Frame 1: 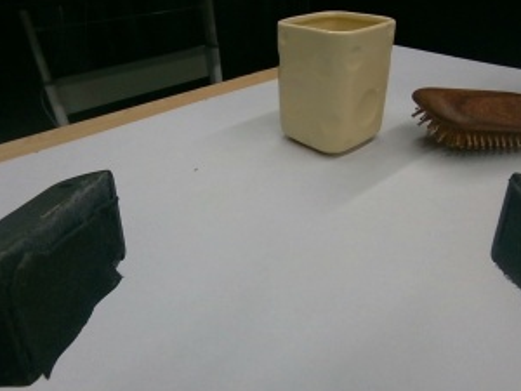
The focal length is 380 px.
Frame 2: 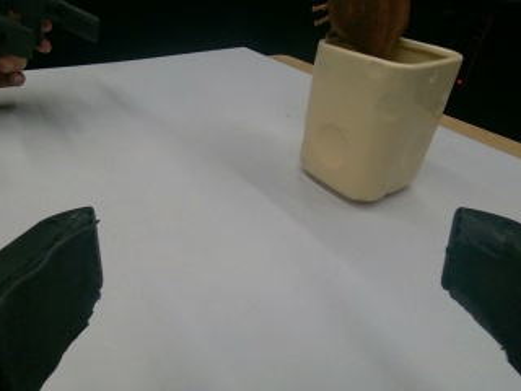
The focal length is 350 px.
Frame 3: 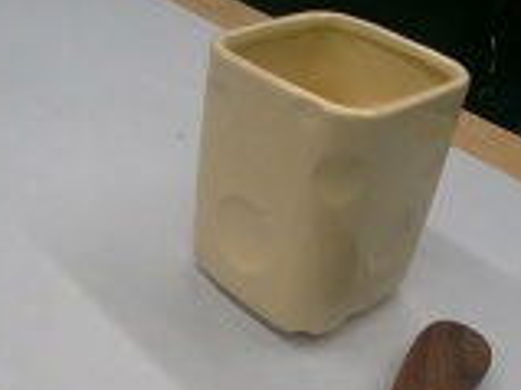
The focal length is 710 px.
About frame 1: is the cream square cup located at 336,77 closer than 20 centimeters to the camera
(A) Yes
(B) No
(B) No
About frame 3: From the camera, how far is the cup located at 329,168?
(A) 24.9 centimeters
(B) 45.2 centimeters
(A) 24.9 centimeters
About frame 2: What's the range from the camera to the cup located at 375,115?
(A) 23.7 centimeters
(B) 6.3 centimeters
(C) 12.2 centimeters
(A) 23.7 centimeters
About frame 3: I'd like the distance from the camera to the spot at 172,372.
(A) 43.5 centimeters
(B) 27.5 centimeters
(B) 27.5 centimeters
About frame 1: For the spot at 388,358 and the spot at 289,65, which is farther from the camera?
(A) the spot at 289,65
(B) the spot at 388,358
(A) the spot at 289,65
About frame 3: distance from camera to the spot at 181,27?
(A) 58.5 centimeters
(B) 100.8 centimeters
(A) 58.5 centimeters
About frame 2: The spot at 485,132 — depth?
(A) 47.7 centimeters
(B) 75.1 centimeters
(A) 47.7 centimeters
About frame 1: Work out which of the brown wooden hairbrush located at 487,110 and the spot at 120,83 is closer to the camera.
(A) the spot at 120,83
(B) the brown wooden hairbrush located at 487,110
(B) the brown wooden hairbrush located at 487,110
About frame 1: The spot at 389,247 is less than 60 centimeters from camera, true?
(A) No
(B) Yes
(B) Yes
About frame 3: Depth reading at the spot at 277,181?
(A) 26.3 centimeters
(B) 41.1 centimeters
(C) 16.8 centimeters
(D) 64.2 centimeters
(A) 26.3 centimeters
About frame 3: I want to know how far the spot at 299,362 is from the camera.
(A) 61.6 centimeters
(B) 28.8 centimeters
(B) 28.8 centimeters
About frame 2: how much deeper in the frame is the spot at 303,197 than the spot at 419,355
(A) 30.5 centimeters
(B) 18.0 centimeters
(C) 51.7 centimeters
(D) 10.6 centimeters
(D) 10.6 centimeters
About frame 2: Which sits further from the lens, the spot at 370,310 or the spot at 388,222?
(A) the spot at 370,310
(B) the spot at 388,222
(B) the spot at 388,222
